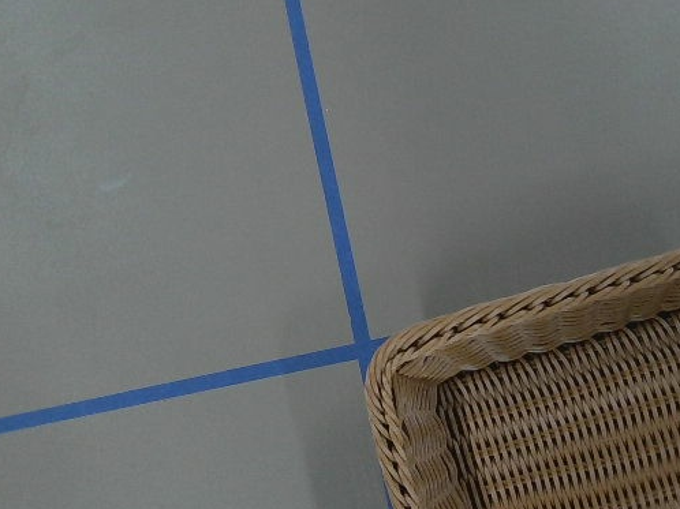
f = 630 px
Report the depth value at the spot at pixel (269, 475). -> approx. 39.2 cm
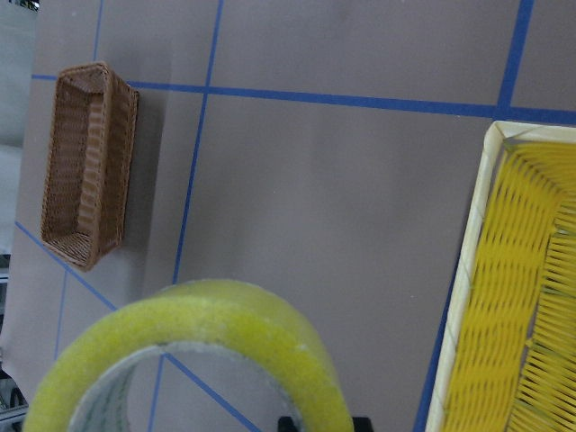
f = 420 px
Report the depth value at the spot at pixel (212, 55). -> approx. 58.5 cm
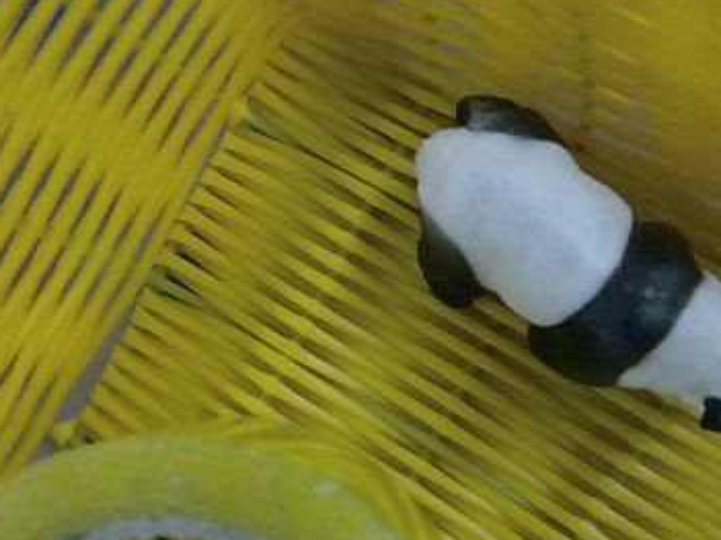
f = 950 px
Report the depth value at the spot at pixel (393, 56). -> approx. 22.0 cm
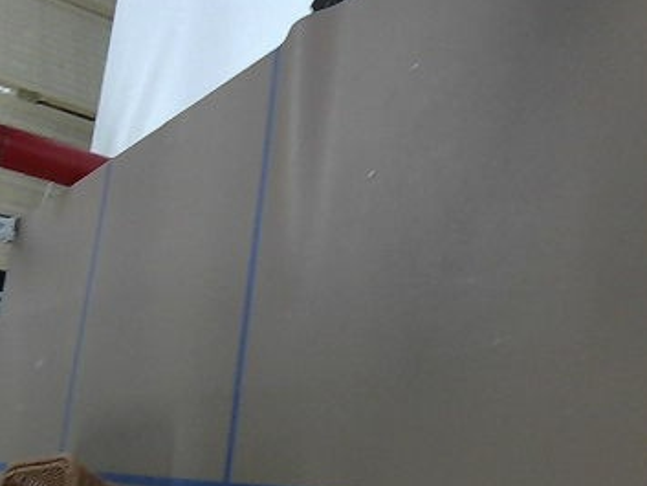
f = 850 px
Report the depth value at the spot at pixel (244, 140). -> approx. 78.1 cm
